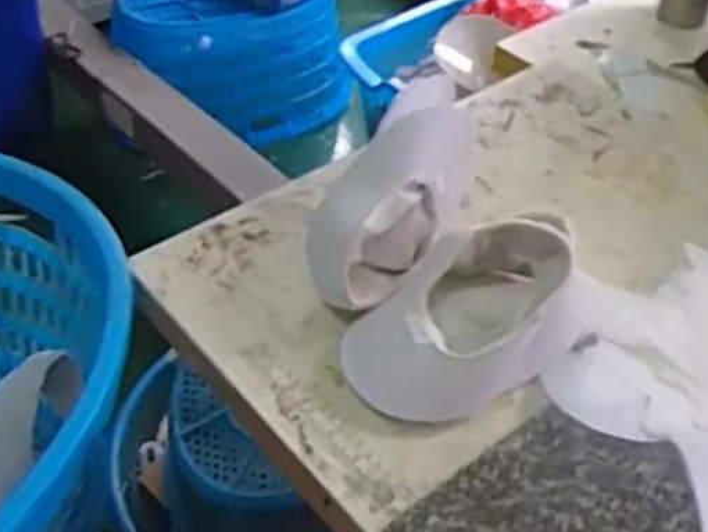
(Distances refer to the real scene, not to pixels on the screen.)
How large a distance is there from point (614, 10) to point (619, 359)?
65.3cm

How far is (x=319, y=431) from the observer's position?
634mm

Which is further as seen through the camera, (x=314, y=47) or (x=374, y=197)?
(x=314, y=47)

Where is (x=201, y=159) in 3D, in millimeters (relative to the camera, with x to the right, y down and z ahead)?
(-347, -245, 2059)

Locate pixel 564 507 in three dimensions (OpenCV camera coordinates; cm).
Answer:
(13.2, 15.1, 58.0)

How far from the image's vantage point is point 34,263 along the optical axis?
2.880 ft

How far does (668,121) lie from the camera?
0.939 m

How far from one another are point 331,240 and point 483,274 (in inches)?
5.15

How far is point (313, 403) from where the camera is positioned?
25.59 inches

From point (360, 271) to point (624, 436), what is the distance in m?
0.223

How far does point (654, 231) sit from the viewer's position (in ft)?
2.613

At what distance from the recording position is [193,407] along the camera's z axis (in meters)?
1.302

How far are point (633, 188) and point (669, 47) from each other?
33.6 centimetres

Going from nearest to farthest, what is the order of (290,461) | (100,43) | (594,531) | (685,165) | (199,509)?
(594,531), (290,461), (685,165), (199,509), (100,43)

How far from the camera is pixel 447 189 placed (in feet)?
2.354

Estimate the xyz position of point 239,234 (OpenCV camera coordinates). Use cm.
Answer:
(-9.9, -2.8, 78.1)

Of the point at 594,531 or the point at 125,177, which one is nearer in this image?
the point at 594,531

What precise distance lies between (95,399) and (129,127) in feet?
4.680

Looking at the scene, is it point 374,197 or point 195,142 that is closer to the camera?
point 374,197

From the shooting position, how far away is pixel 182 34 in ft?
6.994

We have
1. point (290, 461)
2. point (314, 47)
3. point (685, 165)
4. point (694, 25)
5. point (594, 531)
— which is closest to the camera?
point (594, 531)

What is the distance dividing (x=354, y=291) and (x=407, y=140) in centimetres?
12.1

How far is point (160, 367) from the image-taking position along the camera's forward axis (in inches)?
58.47
